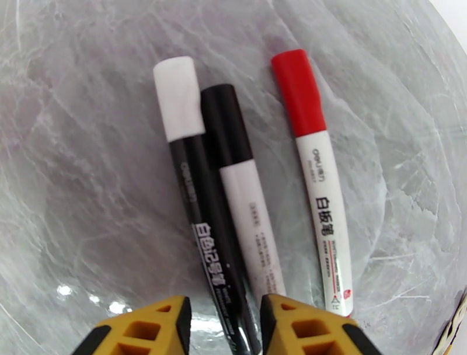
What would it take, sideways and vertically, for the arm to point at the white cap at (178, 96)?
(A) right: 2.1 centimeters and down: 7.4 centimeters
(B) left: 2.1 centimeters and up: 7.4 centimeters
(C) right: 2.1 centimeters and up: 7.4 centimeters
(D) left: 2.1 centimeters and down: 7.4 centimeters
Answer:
B
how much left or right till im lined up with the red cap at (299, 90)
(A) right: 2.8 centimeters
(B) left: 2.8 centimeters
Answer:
A
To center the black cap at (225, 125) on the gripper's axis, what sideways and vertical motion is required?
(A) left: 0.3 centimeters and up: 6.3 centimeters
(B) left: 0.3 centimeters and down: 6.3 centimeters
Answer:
A
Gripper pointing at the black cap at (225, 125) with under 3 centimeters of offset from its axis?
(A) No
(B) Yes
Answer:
A
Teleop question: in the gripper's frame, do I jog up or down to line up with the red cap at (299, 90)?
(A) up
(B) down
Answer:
A
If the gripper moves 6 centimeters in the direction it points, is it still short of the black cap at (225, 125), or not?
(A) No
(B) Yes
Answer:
A
